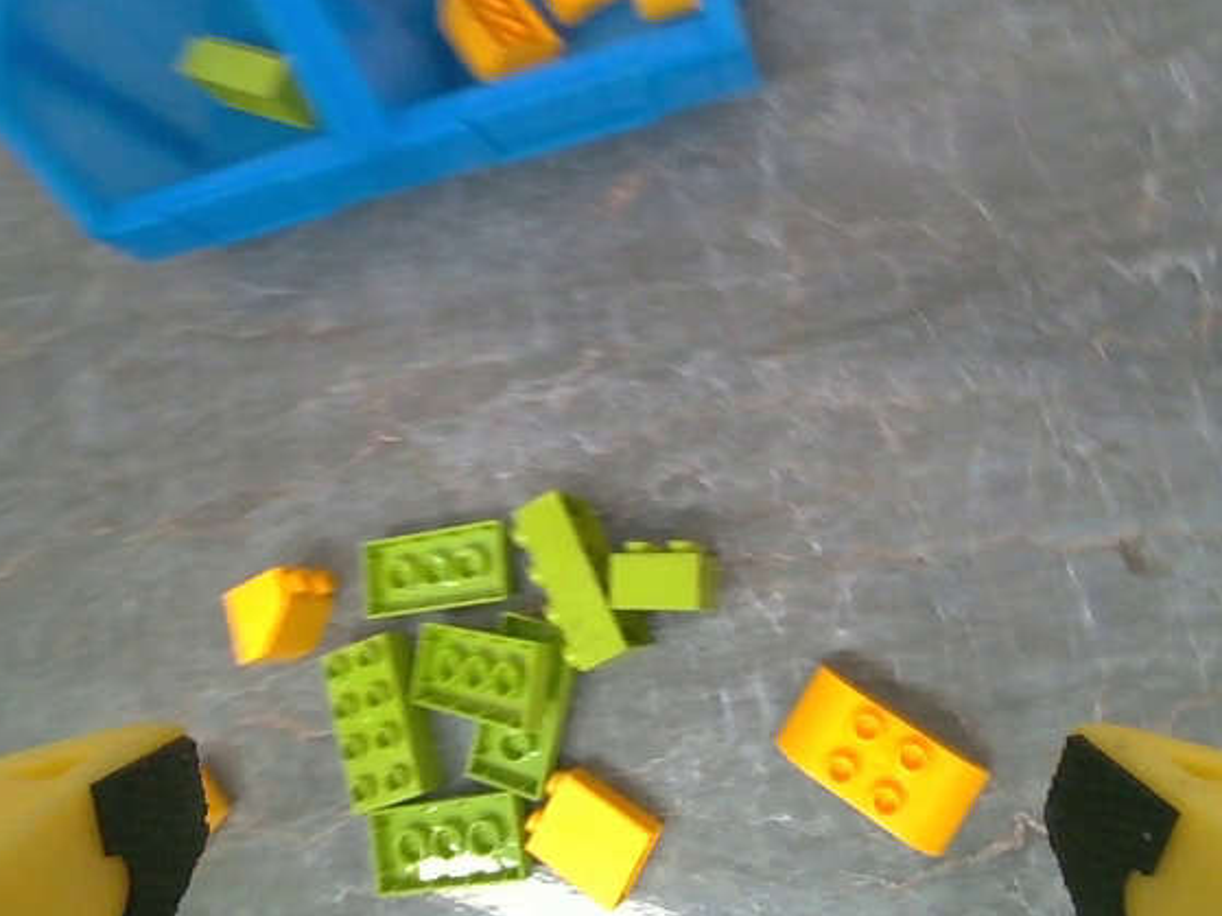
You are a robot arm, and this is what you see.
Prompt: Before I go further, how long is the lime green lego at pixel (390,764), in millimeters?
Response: about 62 millimeters

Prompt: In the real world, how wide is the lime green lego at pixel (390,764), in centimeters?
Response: about 3.6 centimeters

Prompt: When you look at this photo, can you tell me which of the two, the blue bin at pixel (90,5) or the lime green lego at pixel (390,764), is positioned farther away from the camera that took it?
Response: the blue bin

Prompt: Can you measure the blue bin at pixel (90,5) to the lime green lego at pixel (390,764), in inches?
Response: about 14.5 inches

